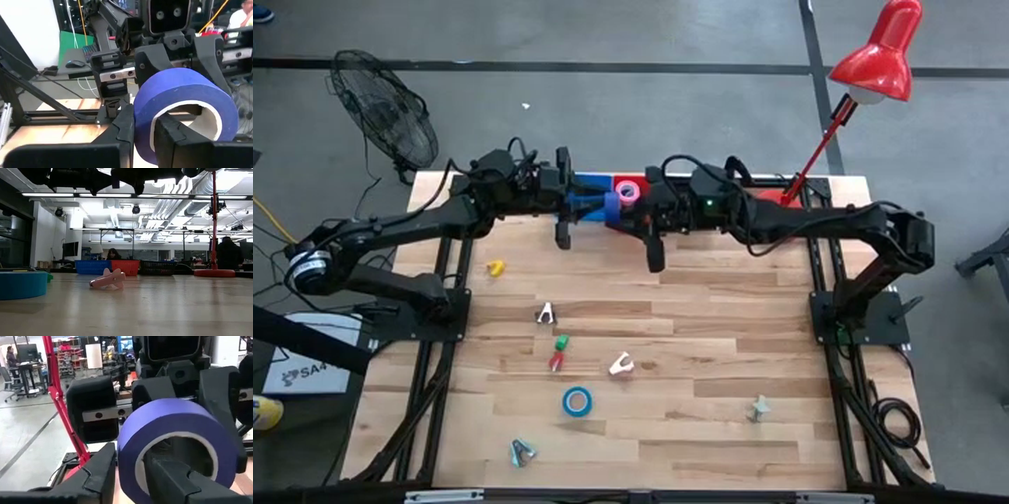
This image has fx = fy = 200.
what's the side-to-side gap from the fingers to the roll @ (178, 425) 21 mm to the right
